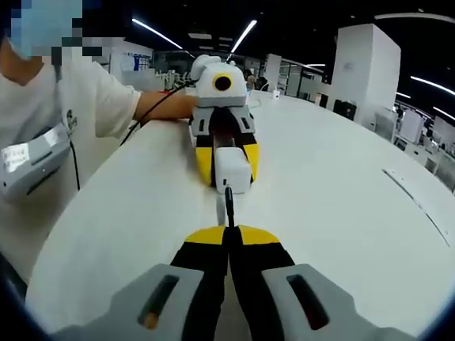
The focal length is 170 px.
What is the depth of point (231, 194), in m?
0.152
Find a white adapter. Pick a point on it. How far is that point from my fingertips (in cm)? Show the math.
Where the fingertips would meet: pixel (245, 222), depth ≈ 12.8 cm
White adapter: pixel (231, 171), depth ≈ 17.2 cm
Ahead = object depth − fingertip depth = 17.2 − 12.8 = 4.4 cm
Right of the fingertips ≈ -1.1 cm
Down from the fingertips ≈ -3.8 cm
Distance = √(ahead² + right² + down²) = √(4.4² + (-1.1)² + (-3.8)²) = 5.9 cm
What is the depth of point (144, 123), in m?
0.389
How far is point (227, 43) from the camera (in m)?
5.194
